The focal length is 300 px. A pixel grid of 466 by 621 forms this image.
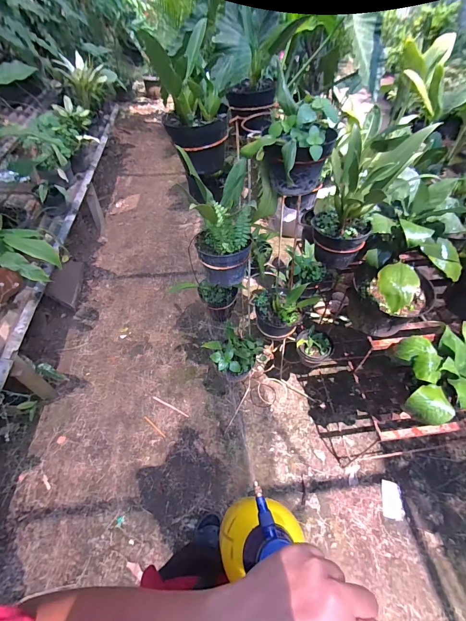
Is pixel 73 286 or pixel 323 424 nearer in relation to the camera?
pixel 323 424

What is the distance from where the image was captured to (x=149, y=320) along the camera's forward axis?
1.979 m

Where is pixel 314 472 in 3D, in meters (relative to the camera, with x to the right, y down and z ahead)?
(0.375, 0.746, 1.361)

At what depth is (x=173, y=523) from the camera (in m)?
1.259

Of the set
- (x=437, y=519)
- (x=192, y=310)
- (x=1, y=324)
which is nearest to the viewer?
(x=437, y=519)

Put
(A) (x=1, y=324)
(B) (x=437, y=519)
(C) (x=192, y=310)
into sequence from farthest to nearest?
(C) (x=192, y=310) → (A) (x=1, y=324) → (B) (x=437, y=519)

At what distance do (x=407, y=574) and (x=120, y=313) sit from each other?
1974 mm

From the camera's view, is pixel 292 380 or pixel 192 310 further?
pixel 192 310

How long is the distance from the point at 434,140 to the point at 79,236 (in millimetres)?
2561

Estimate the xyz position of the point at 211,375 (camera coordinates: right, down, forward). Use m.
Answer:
(-0.127, 0.377, 1.714)

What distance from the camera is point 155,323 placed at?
6.428 feet

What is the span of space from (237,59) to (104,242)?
1.665 meters

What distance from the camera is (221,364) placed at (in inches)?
42.82

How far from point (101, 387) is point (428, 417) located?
61.45 inches

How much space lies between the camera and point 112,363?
176.7 centimetres

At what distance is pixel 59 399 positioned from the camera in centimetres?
164.0

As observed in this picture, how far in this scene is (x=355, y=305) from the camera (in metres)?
1.037

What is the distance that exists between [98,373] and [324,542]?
4.609 feet

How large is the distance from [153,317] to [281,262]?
43.99 inches

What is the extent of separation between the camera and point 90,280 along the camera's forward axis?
2.193 meters

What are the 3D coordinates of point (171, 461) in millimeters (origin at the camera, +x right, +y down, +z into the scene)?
(-294, 725, 1419)

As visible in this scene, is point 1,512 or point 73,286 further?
point 73,286

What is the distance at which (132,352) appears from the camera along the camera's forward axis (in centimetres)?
181.8
